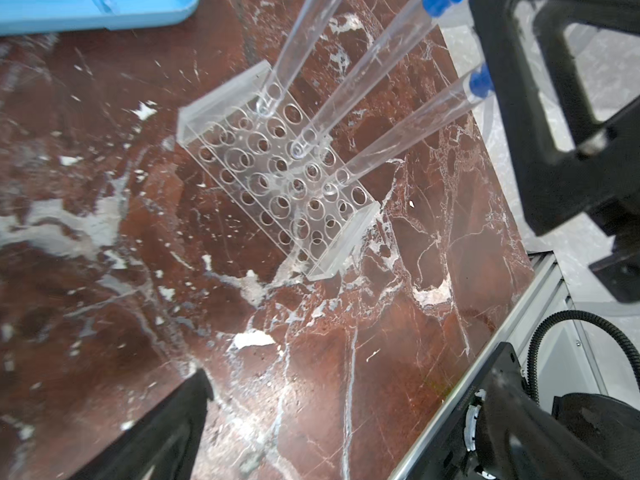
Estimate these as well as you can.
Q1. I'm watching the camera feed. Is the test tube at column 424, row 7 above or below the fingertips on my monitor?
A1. above

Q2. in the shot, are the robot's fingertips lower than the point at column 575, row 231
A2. yes

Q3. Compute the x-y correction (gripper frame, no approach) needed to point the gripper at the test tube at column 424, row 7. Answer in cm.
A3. 3.5 centimeters right, 11.3 centimeters up

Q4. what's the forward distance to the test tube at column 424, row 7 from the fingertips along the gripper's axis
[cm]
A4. 8.4 centimeters

